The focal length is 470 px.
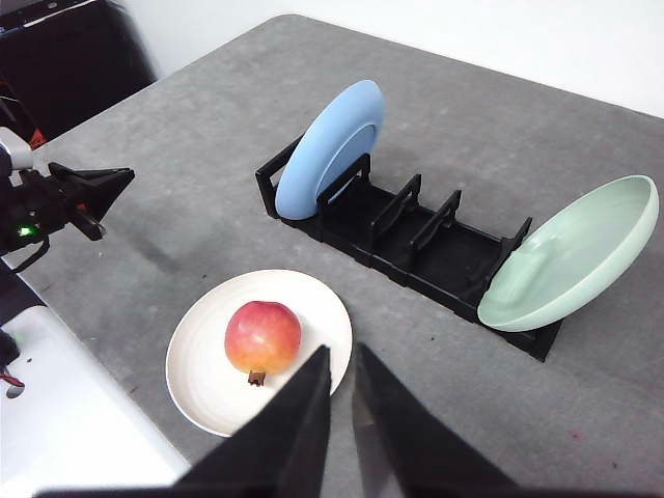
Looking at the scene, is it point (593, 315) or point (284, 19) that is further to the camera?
point (284, 19)

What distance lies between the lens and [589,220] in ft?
1.625

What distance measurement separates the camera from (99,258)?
2.105 ft

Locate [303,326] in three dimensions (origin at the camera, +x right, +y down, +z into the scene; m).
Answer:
(-0.043, 0.090, 0.536)

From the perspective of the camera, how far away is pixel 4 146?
0.447m

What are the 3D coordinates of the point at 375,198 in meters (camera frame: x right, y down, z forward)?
(0.047, -0.068, 0.651)

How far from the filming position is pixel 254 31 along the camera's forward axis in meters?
1.039

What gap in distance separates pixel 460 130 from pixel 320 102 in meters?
0.254

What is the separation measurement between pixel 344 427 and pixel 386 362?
0.266 ft

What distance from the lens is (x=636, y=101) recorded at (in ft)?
2.374

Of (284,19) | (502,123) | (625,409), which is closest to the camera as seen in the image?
(625,409)

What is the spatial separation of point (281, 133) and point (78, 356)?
1.471 feet

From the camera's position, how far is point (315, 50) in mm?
959

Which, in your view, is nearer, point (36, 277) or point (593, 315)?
point (593, 315)

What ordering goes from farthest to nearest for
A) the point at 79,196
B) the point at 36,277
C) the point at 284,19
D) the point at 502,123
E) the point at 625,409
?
the point at 284,19
the point at 502,123
the point at 36,277
the point at 79,196
the point at 625,409

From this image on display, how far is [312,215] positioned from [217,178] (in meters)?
0.210

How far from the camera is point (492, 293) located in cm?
51.3

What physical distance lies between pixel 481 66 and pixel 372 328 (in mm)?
573

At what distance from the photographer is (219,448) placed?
3.00 inches

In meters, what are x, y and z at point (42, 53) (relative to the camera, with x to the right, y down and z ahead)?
(-0.930, -0.605, 1.461)

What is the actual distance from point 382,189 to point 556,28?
1.253 ft

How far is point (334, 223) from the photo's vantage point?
0.624 metres

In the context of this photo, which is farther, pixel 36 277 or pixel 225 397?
pixel 36 277
